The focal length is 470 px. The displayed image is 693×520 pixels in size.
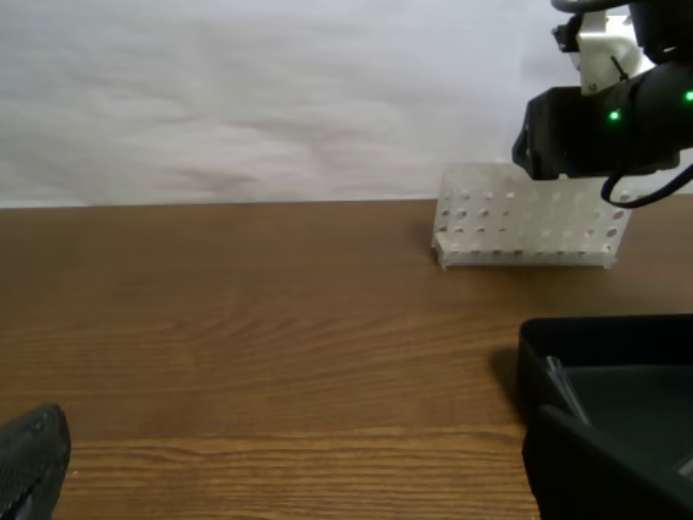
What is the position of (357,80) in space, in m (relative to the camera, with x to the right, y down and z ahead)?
(0.012, -0.217, 0.567)

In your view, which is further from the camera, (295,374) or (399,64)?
(399,64)

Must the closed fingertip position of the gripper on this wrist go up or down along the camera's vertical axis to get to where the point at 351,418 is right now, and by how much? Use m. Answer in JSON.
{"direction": "down", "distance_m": 0.072}

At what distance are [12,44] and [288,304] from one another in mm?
443

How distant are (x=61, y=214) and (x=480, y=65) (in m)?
0.558

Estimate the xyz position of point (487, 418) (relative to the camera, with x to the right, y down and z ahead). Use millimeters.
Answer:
(94, 107, 328)

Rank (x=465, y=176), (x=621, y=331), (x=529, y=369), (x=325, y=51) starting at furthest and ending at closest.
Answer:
(x=325, y=51)
(x=465, y=176)
(x=621, y=331)
(x=529, y=369)

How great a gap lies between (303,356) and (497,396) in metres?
0.145

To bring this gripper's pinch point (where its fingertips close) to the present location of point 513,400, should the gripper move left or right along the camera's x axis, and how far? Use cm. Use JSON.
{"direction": "right", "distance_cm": 12.8}

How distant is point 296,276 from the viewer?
0.474 m

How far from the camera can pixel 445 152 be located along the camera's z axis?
0.629m

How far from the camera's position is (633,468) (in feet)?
0.249

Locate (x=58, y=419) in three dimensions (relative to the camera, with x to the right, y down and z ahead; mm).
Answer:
(-58, 32, 88)

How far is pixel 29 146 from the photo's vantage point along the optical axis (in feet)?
1.814

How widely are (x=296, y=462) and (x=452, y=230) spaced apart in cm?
28.9

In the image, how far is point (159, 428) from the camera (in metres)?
0.301

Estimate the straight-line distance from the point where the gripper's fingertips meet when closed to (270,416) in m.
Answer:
0.236

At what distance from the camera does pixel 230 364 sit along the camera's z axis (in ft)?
1.172

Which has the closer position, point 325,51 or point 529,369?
point 529,369

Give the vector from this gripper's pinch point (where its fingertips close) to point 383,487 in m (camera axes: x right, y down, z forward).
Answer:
(0.032, 0.097, 0.180)

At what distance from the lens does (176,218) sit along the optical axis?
1.895 ft

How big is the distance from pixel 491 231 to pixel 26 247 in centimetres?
51.3

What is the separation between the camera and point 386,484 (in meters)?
0.278

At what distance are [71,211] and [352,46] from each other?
1.364 ft

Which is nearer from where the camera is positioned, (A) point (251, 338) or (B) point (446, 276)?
(A) point (251, 338)

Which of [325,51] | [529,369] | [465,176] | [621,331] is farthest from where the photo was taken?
[325,51]

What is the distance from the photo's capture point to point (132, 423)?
0.993 ft
